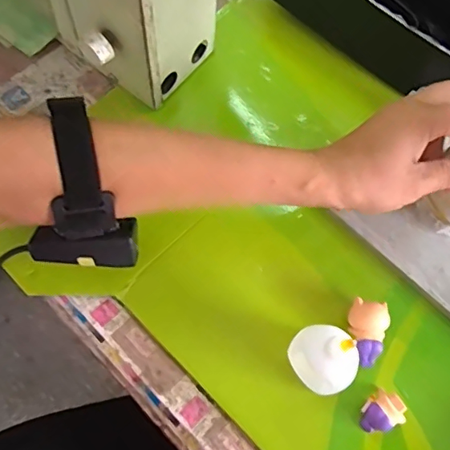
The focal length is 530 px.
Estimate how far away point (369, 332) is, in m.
0.381
